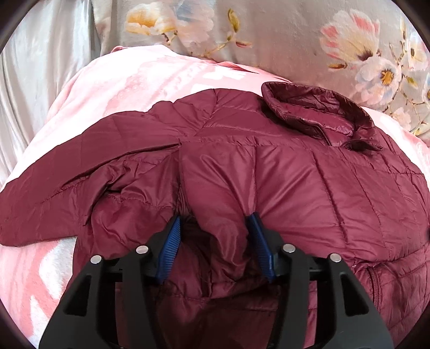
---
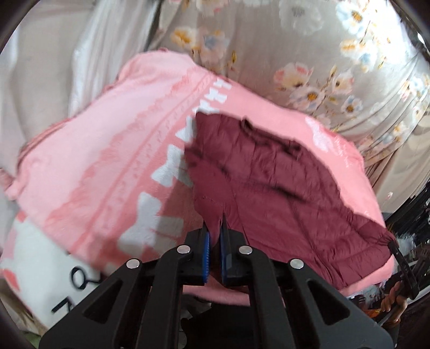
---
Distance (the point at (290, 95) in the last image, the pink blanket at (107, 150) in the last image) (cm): 86.0
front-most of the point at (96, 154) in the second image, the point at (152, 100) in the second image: point at (96, 154) in the second image
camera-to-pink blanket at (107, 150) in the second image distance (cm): 29.1
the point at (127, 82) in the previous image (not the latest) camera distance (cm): 26.3
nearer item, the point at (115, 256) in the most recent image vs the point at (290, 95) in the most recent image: point at (115, 256) in the most recent image
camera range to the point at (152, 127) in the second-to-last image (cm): 17.7
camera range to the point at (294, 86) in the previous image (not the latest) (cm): 23.3
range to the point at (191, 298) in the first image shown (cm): 7.6
